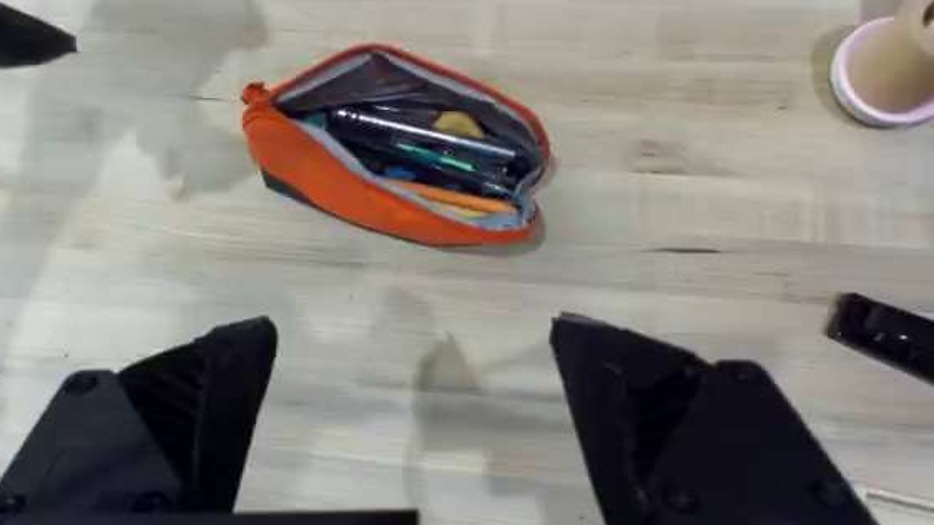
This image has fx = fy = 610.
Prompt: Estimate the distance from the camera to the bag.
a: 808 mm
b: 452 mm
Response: b

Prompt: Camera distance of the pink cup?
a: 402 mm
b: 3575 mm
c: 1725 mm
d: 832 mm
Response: a

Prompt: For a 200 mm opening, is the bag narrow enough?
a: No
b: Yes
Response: b

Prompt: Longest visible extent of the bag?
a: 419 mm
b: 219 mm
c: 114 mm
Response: b

